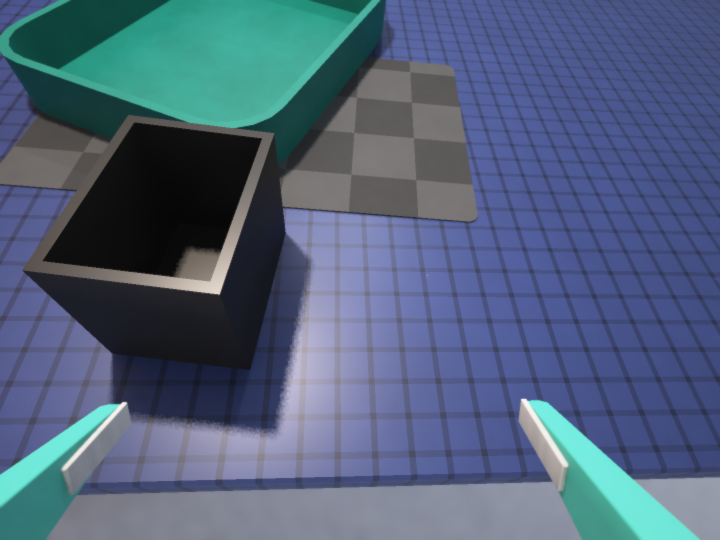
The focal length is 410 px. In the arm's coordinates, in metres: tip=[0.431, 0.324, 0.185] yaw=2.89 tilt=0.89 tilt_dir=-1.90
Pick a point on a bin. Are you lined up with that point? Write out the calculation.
Bin: pixel (171, 230)
Where the gripper would land if it went straight down: (323, 478)
Offset right in the image ≈ -0.105 m
Offset up in the image ≈ 0.143 m
Image right, in the arm's axes = (cos(yaw), sin(yaw)) = (cos(2.89), sin(2.89)) = (-0.969, 0.249)
Image up, in the arm's axes = (-sin(yaw), cos(yaw)) = (-0.249, -0.969)
Move = offset right × image right + offset up × image up = -0.105 × (-0.969, 0.249) + 0.143 × (-0.249, -0.969) = (0.066, -0.165) m
New position = tip + move = (0.431, 0.324) + (0.066, -0.165) = (0.497, 0.159) m
Length of the move = √(0.066² + (-0.165)²) = 0.178 m
Lined up (within 0.02 m)? 0.178 ≥ 0.02, so no
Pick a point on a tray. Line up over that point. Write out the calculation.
Tray: pixel (193, 61)
Where the gripper would land if it went straight down: (323, 478)
Offset right in the image ≈ -0.135 m
Offset up in the image ≈ 0.346 m
Image right, in the arm's axes = (cos(yaw), sin(yaw)) = (cos(2.89), sin(2.89)) = (-0.969, 0.249)
Image up, in the arm's axes = (-sin(yaw), cos(yaw)) = (-0.249, -0.969)
Move = offset right × image right + offset up × image up = -0.135 × (-0.969, 0.249) + 0.346 × (-0.249, -0.969) = (0.045, -0.369) m
New position = tip + move = (0.431, 0.324) + (0.045, -0.369) = (0.476, -0.045) m
Length of the move = √(0.045² + (-0.369)²) = 0.372 m
Lined up already (within 0.02 m)? 0.372 ≥ 0.02, so no
